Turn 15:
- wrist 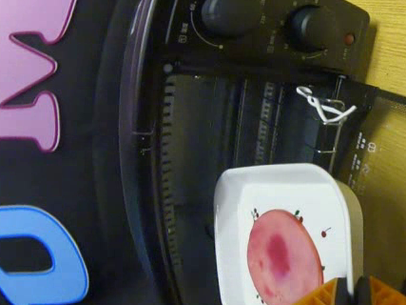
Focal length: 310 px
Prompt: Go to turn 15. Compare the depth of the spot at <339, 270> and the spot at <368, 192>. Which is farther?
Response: spot at <368, 192>

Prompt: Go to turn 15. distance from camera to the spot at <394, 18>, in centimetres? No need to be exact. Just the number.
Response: 21

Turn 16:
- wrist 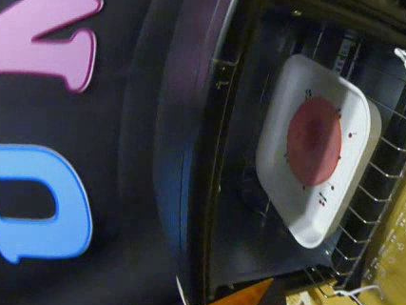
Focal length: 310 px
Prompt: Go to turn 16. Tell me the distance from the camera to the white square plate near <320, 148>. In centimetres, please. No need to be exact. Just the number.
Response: 24

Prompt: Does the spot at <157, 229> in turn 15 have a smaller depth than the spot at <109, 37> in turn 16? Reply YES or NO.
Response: YES

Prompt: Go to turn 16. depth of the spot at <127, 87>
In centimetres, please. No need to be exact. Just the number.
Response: 58

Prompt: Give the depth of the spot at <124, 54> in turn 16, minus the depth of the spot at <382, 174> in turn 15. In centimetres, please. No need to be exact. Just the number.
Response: 31

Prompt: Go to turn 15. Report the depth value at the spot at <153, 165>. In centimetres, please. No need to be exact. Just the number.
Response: 20

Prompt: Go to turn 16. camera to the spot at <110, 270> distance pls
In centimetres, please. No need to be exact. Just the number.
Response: 74

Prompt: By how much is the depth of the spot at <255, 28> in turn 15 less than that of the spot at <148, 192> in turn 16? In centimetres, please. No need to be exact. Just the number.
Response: 49

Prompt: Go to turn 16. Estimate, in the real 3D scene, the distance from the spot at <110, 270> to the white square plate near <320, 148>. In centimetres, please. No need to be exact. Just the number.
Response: 70

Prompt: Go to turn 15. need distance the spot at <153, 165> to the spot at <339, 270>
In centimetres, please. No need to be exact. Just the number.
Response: 13

